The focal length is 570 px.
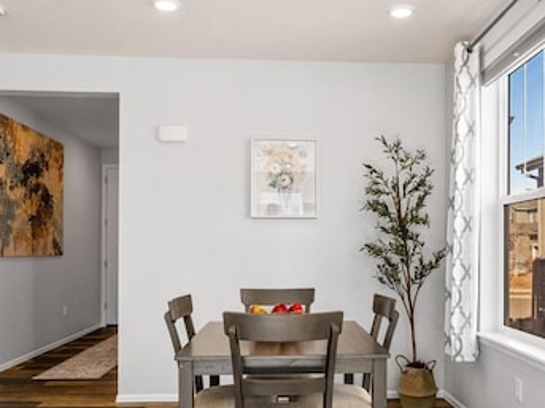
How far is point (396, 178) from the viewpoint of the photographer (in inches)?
167

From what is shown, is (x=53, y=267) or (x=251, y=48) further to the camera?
(x=53, y=267)

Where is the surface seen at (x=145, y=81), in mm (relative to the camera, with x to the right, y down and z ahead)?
(-944, -908, 4445)

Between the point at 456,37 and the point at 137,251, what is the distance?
275cm

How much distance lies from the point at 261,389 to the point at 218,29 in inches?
101

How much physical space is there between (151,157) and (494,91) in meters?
2.50

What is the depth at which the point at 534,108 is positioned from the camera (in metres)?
3.20

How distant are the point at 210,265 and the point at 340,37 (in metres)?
1.89

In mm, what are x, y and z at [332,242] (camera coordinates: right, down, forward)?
(469, 298, 4310)

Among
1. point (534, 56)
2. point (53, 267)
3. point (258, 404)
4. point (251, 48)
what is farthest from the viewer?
point (53, 267)

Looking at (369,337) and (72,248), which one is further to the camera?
(72,248)

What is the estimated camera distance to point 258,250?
432 cm

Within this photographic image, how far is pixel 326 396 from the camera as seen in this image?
2077 mm

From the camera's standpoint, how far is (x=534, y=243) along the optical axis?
313 cm

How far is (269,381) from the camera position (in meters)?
2.08

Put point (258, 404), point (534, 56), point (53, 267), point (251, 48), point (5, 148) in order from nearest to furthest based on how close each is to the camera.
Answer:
point (258, 404) < point (534, 56) < point (251, 48) < point (5, 148) < point (53, 267)

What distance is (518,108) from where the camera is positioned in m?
3.44

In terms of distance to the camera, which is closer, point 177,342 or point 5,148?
point 177,342

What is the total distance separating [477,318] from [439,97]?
5.91ft

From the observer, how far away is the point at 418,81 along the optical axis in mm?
4431

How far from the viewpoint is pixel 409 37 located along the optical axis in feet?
12.7

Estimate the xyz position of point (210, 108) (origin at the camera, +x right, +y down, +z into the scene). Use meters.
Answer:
(-0.46, -0.71, 4.42)

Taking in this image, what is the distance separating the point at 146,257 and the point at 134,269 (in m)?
0.12
